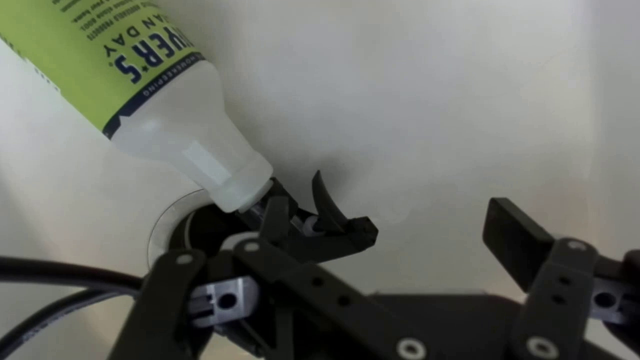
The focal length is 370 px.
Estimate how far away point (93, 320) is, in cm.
27.3
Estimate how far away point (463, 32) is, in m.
0.240
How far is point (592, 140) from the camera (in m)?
0.266
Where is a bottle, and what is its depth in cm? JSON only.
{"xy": [105, 48], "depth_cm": 16.3}
